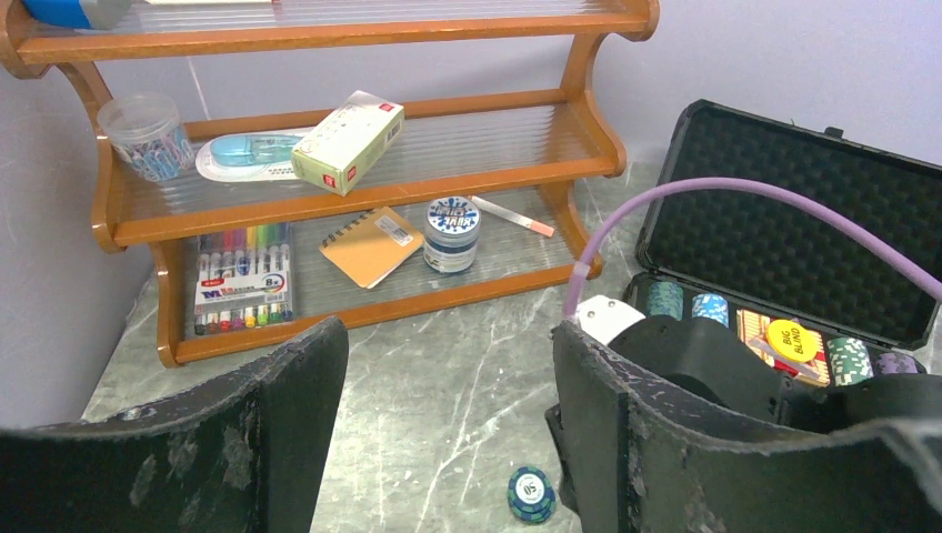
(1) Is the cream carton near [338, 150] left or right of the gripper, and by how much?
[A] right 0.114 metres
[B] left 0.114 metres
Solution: B
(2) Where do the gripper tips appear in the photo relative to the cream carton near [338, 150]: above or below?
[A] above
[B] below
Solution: B
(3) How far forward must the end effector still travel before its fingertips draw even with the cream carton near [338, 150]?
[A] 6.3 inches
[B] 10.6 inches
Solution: B
